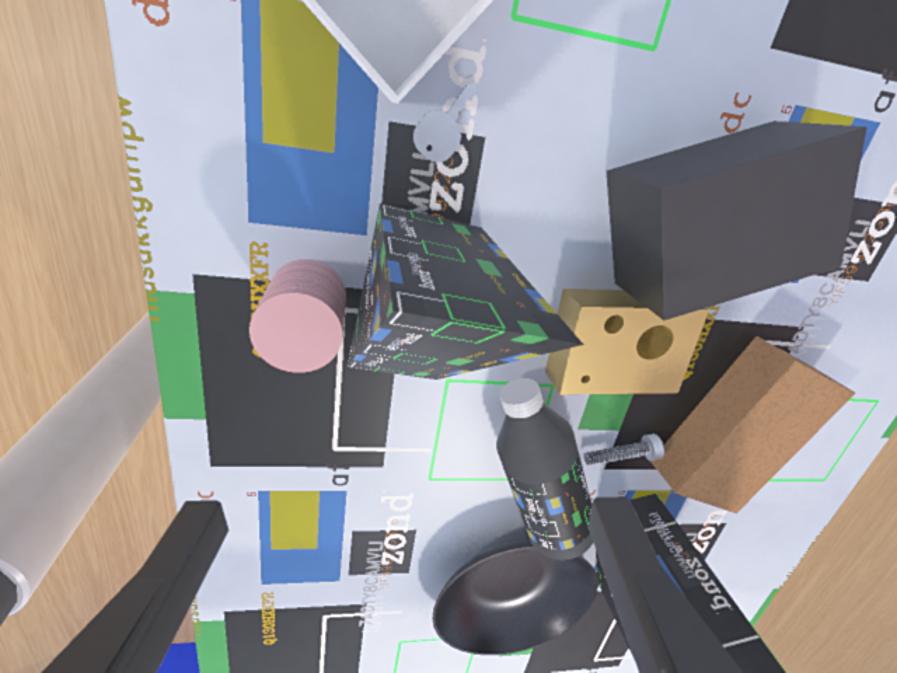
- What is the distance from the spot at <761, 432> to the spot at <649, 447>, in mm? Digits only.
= 89
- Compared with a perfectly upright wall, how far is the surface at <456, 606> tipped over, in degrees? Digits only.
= 54
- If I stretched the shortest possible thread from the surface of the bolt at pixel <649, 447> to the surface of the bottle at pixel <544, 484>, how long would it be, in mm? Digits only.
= 12
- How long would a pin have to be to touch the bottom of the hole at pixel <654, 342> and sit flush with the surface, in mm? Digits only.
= 27
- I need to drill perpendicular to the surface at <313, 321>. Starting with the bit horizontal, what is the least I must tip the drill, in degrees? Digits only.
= 90
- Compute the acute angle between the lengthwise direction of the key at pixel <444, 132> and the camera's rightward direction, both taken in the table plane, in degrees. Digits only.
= 51
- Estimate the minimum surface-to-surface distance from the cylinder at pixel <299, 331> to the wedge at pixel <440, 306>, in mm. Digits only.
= 10
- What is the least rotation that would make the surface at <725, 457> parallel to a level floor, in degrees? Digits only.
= 0
